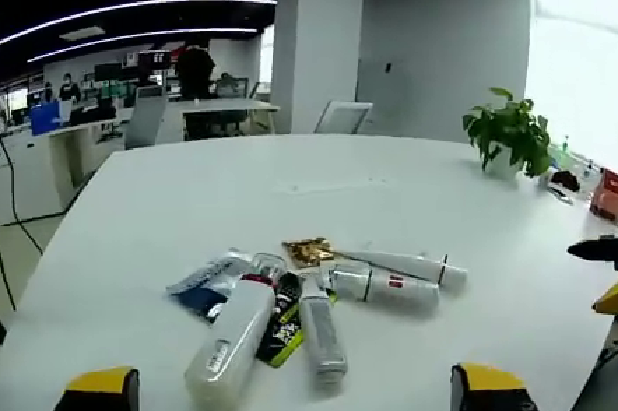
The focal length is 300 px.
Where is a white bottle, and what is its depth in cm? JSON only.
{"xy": [216, 376], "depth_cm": 19.0}
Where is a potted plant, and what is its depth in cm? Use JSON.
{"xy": [511, 139], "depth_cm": 77.2}
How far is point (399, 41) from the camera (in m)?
2.808
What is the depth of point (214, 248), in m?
0.408
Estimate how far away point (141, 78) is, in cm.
392.7
